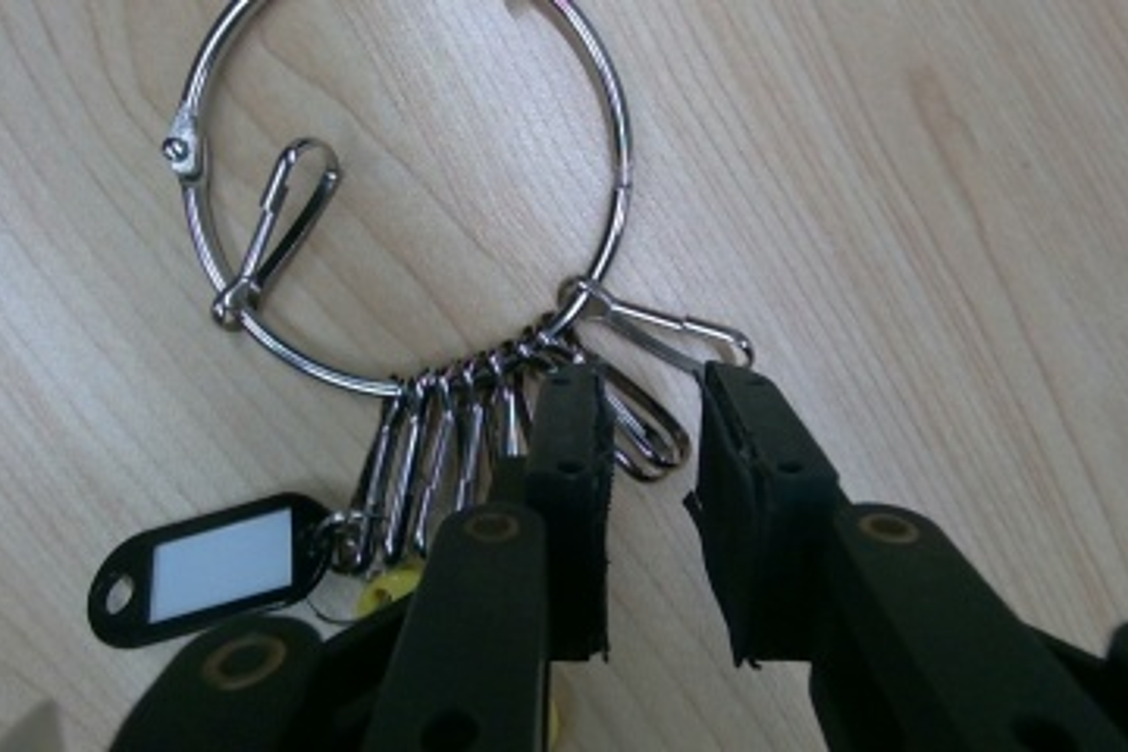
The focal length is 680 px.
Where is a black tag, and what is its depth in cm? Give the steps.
Position in the image: (227, 562)
Opposite edges: (88, 604), (320, 539)
Size in the image = √((320 − 88)² + (604 − 539)²) = 241 px
Actual size ≈ 4.4 cm
Distance = focal length × actual size / size in the image = 680 × 4.4 / 241 = 12.4 cm
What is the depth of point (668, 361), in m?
0.134
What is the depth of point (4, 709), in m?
0.129
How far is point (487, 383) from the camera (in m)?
0.132
